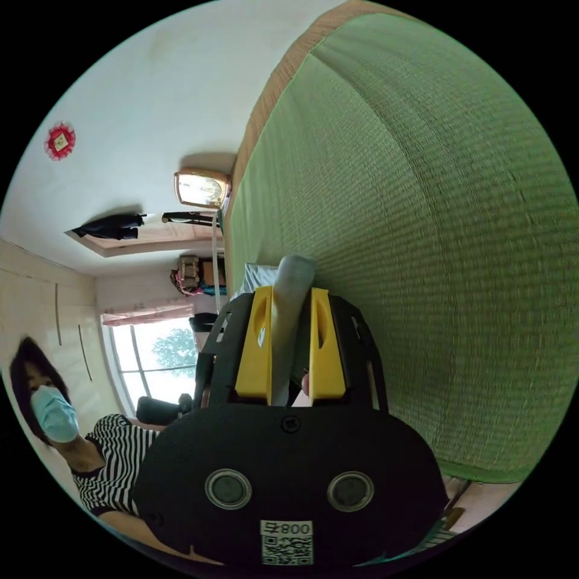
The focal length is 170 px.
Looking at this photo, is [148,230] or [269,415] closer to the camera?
[269,415]

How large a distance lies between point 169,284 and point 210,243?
5.256ft

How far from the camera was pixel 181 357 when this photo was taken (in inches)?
136.52

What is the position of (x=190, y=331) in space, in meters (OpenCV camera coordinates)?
(-2.432, 0.849, 3.558)

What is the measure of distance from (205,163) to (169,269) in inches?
122.49

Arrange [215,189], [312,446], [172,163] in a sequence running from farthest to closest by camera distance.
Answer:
[215,189] → [172,163] → [312,446]

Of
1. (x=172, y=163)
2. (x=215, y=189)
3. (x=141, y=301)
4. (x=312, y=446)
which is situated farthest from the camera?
(x=141, y=301)

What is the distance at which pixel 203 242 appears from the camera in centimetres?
256.7

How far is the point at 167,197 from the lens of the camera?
109.2 centimetres

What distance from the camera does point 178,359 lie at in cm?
344.1

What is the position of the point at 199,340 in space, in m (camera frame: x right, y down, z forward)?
(-2.181, 1.043, 3.538)

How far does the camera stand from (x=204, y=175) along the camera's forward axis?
93.9cm

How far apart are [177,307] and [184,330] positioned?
59.2 centimetres

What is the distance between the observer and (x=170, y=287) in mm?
3228

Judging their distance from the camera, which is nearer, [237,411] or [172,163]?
[237,411]

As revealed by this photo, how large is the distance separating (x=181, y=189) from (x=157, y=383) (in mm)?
4567

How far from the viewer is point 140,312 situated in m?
2.908

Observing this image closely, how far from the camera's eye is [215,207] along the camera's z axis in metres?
1.355

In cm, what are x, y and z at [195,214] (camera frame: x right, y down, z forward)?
(-104.2, -85.2, 152.2)

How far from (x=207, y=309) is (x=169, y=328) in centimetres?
105.9

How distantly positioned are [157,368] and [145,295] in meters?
1.810

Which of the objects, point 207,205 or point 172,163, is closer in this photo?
point 172,163

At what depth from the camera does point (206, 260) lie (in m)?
3.144
